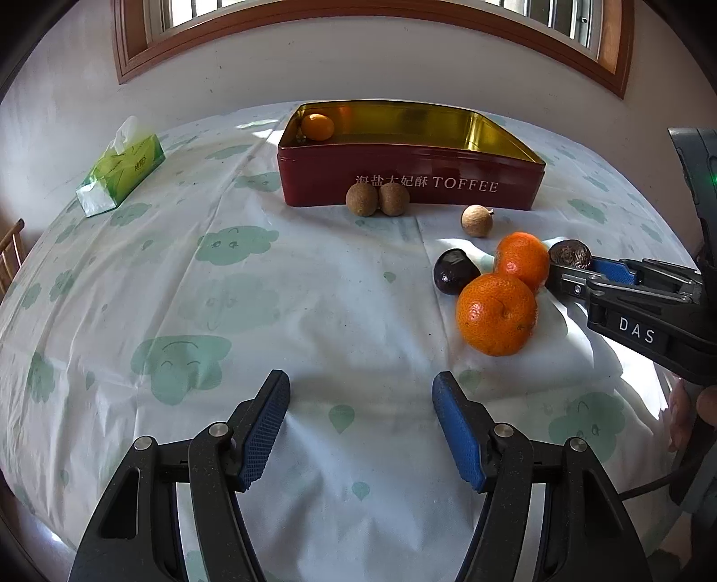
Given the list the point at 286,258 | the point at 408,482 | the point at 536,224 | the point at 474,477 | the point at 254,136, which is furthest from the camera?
the point at 254,136

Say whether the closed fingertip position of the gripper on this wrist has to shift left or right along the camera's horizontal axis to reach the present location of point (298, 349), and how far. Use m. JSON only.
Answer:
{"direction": "left", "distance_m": 0.031}

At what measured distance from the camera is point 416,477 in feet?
0.318

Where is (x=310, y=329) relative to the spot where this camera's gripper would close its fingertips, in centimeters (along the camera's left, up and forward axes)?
(2.6, 2.1, 1.1)

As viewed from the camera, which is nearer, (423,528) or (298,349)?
(423,528)

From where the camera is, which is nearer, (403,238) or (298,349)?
(298,349)

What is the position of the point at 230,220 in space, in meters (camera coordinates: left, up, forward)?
(0.107, 0.067, 0.201)

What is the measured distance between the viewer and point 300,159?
17.8 cm

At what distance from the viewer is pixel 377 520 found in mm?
86

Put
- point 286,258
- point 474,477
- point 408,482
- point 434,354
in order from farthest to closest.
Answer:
point 286,258 → point 434,354 → point 408,482 → point 474,477

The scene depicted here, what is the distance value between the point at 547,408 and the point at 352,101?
0.365 metres

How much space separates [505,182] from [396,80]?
1.749ft

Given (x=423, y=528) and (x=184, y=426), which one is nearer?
(x=423, y=528)

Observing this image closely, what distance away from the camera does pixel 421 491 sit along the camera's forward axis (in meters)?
0.093

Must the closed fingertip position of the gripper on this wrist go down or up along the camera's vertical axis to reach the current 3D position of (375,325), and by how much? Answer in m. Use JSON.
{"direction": "up", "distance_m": 0.023}

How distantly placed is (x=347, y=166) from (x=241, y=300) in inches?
4.74

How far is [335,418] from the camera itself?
0.114 metres

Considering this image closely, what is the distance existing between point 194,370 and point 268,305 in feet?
0.183

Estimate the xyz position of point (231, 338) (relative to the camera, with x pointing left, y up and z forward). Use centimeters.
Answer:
(7.0, -1.9, 13.8)

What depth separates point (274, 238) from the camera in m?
0.185

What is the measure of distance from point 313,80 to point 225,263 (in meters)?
0.614

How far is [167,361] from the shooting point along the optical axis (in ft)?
0.411

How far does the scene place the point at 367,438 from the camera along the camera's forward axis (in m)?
0.108

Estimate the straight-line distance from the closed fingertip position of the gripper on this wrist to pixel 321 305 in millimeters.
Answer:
44

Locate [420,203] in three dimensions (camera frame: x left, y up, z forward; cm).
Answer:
(-4.9, 8.2, 21.4)

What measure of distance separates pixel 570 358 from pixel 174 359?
0.231 meters

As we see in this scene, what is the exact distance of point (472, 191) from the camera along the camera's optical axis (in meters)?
0.205
